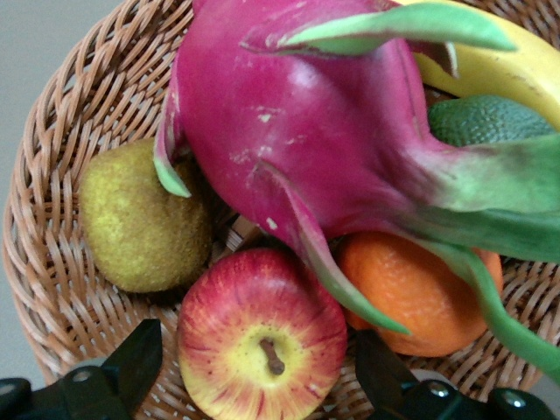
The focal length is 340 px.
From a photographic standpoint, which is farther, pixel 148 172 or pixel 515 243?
pixel 148 172

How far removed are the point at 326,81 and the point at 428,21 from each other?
0.107ft

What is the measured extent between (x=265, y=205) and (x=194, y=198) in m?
0.05

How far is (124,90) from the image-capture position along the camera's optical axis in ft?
0.54

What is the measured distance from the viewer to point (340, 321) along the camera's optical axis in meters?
0.14

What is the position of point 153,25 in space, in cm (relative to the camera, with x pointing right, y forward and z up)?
(-6.1, 15.9, 8.9)

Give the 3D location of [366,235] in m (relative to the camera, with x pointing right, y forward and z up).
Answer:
(0.034, 0.139, -0.009)

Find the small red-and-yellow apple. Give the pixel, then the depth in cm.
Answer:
(260, 346), 12.7 cm

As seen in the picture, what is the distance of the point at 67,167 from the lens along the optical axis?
0.15m

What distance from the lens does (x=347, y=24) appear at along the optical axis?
0.09m

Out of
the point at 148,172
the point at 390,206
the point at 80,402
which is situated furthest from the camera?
the point at 148,172

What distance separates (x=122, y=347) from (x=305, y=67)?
0.379ft

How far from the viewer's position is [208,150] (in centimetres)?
11.9

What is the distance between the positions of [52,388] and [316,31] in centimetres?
13.4

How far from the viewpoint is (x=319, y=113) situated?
0.10m

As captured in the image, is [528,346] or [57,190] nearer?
[528,346]

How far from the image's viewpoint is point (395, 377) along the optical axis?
4.28 inches

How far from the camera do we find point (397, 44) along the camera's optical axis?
108 millimetres
